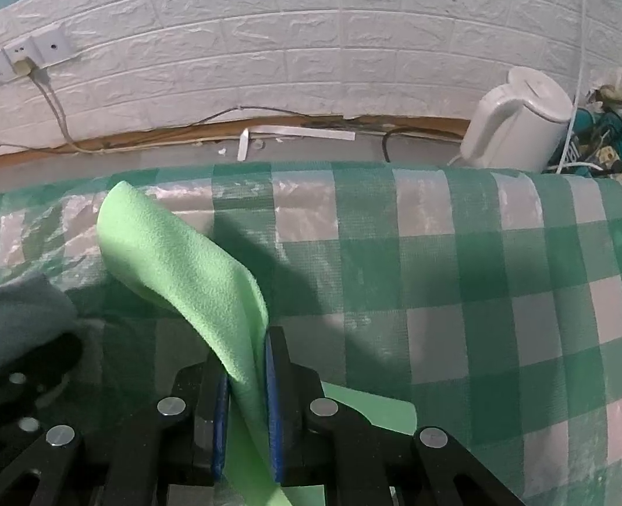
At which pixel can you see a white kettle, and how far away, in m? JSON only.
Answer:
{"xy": [518, 121], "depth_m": 0.441}

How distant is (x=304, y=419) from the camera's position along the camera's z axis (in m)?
0.07

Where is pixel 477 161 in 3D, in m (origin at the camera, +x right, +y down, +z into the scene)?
(0.279, -0.146, 0.536)

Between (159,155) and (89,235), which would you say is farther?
(159,155)

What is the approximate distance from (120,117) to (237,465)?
0.75 metres

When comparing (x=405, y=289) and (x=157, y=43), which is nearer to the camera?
(x=405, y=289)

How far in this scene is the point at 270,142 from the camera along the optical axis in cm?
70.0

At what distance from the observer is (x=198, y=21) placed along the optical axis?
0.48 m

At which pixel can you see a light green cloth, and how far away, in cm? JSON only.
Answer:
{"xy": [180, 267], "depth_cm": 10.6}

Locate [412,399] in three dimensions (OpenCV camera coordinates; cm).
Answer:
(4.8, 6.5, 15.0)

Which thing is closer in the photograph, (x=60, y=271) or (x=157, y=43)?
(x=60, y=271)

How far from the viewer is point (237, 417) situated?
0.10 m

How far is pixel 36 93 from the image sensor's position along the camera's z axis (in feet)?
1.78

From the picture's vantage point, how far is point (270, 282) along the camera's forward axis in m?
0.17

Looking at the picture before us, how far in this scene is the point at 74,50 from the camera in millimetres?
477

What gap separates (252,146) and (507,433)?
666mm

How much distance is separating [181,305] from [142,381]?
3.02 inches

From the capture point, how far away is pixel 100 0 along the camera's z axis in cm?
40.3

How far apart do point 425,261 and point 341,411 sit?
0.361 ft
